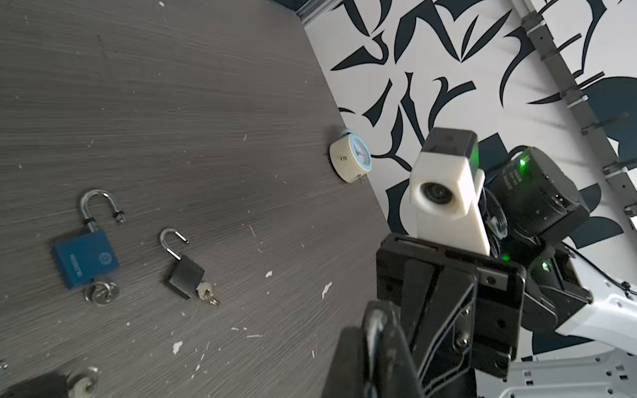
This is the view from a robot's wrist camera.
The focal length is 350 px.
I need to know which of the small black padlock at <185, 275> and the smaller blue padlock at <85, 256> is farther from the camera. The small black padlock
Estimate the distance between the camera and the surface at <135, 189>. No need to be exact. ~0.39 m
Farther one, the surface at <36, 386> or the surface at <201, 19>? The surface at <201, 19>
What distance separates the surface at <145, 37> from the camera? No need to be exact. ~0.47 m
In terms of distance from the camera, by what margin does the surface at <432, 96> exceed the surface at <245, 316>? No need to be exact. ~0.31 m
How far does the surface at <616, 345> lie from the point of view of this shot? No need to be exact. ~0.32 m
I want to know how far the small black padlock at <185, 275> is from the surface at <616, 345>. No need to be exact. ~0.43 m
